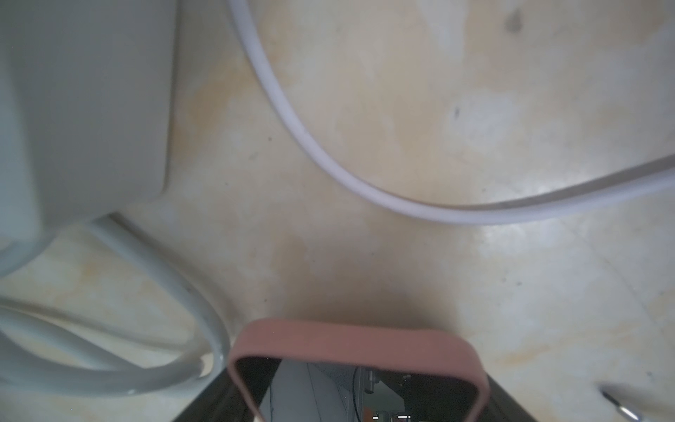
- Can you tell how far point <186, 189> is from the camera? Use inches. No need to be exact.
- Looks like 3 in.
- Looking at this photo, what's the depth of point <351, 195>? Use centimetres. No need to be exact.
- Estimated at 7 cm.
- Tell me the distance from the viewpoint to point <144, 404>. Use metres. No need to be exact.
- Point <144, 404> sits about 0.14 m away.
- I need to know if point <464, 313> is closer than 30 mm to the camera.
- No.
